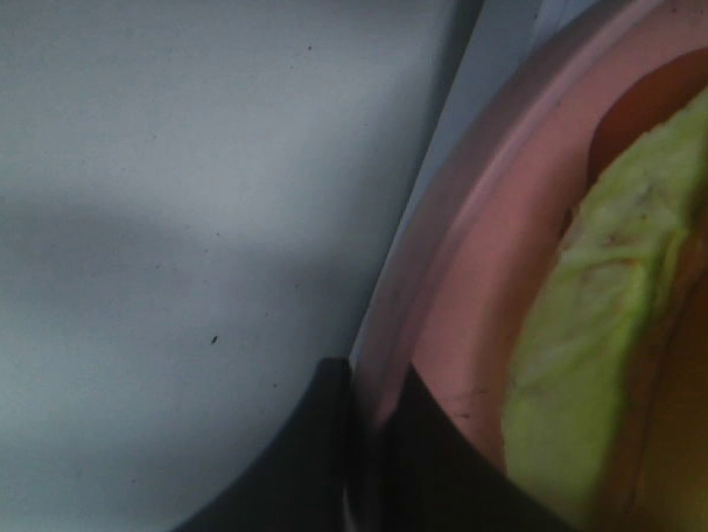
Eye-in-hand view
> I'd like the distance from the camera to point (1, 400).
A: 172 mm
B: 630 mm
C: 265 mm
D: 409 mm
A: 172 mm
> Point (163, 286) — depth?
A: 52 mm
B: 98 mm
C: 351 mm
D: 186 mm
D: 186 mm
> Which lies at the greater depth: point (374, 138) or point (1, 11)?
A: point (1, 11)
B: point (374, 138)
B: point (374, 138)
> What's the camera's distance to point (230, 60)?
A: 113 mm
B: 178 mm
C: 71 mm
B: 178 mm
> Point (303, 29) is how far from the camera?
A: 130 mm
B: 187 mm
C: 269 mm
B: 187 mm
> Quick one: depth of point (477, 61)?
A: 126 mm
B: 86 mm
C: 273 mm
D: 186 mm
D: 186 mm
